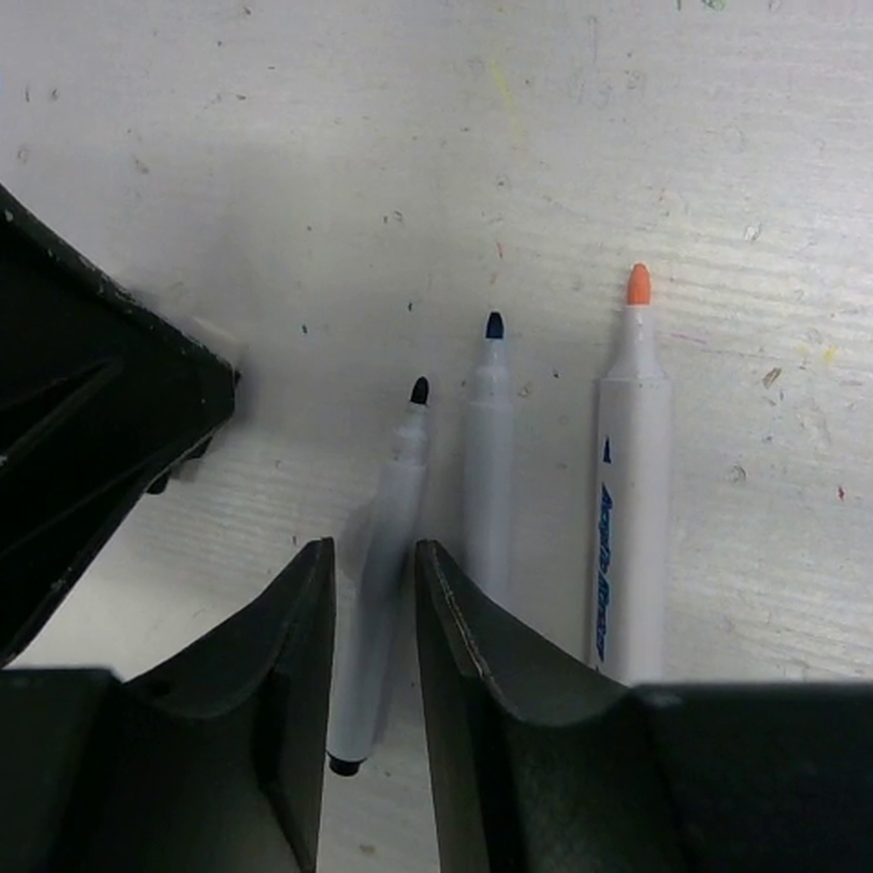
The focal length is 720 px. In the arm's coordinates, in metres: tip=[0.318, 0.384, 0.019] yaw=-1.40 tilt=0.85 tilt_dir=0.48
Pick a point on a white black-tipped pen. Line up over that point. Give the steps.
White black-tipped pen: pixel (393, 564)
Spot straight below the gripper: (377, 531)
Error right in the picture ≈ 0.003 m
Error up in the picture ≈ -0.007 m
Picture right, in the arm's axes = (cos(yaw), sin(yaw)) = (cos(-1.40), sin(-1.40)) = (0.170, -0.985)
Picture up, in the arm's axes = (-sin(yaw), cos(yaw)) = (0.985, 0.170)
Move = error right × picture right + error up × picture up = 0.003 × (0.170, -0.985) + (-0.007) × (0.985, 0.170) = (-0.006, -0.004) m
New position = tip + move = (0.318, 0.384) + (-0.006, -0.004) = (0.312, 0.380) m
Distance to move = √((-0.006)² + (-0.004)²) = 0.007 m
Already lined up (within 0.02 m)? 0.007 < 0.02, so yes
